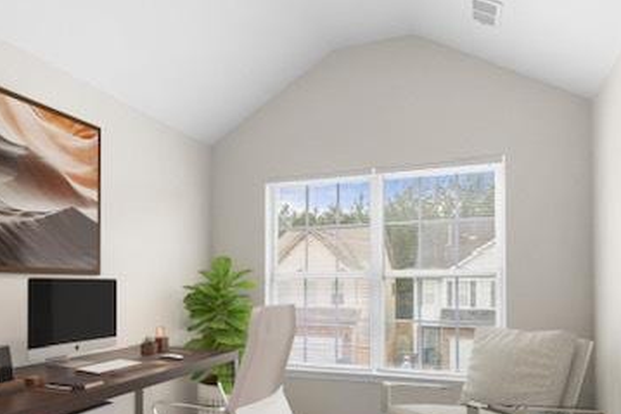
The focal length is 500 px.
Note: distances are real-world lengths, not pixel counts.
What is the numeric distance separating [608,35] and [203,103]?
2675 mm

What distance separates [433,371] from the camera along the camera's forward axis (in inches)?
148

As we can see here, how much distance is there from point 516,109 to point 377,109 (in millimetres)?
1011

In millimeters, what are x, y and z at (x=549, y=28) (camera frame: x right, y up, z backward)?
(1333, 985, -2963)

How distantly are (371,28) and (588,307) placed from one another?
253 cm

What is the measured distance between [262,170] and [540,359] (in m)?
2.58

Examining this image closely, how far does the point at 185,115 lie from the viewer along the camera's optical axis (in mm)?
3985

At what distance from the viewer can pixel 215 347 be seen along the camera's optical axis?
372 centimetres

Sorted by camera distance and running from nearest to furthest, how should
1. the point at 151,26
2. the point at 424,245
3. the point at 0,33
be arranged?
the point at 0,33 < the point at 151,26 < the point at 424,245

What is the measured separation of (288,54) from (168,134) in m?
1.12

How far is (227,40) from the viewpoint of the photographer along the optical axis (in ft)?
11.6

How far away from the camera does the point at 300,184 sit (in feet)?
14.3

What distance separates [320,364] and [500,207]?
6.13 feet

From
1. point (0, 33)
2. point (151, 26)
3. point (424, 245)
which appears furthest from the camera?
point (424, 245)

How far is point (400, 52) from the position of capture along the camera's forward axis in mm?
4078

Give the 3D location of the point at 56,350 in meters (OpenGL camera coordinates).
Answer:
(-1.30, -0.74, -2.47)

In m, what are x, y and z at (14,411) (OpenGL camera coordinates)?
(-1.04, -0.72, -1.66)

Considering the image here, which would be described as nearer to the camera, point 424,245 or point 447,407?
point 447,407

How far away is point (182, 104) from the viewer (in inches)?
152

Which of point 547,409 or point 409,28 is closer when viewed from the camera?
point 547,409

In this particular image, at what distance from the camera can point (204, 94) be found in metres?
3.89

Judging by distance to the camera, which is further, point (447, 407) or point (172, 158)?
point (172, 158)

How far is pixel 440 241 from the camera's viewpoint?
3902 millimetres
